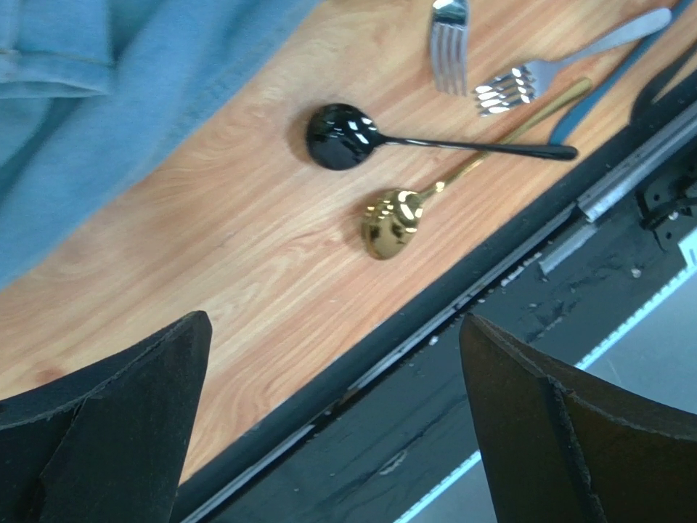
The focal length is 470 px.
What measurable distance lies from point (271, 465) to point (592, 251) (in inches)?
12.05

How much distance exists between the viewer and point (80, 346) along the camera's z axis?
0.901 feet

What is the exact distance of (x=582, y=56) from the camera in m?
0.337

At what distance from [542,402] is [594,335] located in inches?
14.56

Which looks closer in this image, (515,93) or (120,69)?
(120,69)

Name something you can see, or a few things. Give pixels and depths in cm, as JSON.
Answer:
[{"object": "gold spoon", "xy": [389, 221], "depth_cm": 29.5}, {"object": "black spoon", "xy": [340, 136], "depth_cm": 27.2}, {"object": "forks", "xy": [518, 80], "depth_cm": 32.4}]

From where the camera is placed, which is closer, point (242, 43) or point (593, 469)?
point (593, 469)

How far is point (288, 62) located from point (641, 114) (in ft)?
0.931

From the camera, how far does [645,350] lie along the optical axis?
0.444 metres

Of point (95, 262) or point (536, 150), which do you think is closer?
point (95, 262)

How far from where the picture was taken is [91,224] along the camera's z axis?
25.9cm

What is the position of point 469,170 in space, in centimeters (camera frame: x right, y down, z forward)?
(8.4, -6.4, 33.2)

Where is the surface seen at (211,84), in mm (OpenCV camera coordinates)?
(-73, -94, 249)

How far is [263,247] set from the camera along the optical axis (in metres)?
0.297

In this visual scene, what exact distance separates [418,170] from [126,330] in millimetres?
213

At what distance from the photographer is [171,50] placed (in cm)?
21.7

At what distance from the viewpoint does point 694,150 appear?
1.284 feet

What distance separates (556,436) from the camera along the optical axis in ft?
0.274
